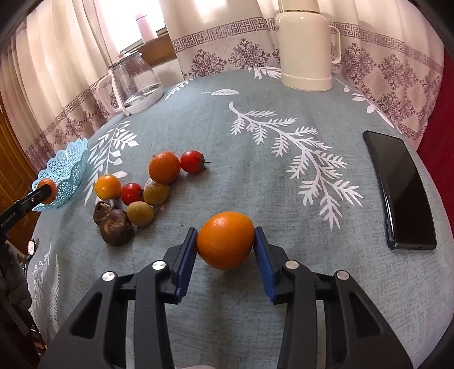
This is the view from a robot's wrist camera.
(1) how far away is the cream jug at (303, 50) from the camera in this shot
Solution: 24.0 centimeters
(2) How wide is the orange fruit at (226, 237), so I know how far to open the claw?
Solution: 4.0 centimeters
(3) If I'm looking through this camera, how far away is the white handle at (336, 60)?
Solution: 26.6 centimeters
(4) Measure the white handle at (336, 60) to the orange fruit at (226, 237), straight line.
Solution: 45.0 centimeters
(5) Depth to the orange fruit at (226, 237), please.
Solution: 10.1 centimeters
